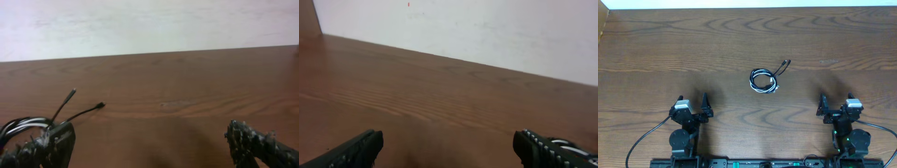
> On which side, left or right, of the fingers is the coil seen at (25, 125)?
left
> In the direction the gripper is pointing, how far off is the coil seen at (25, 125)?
172 mm
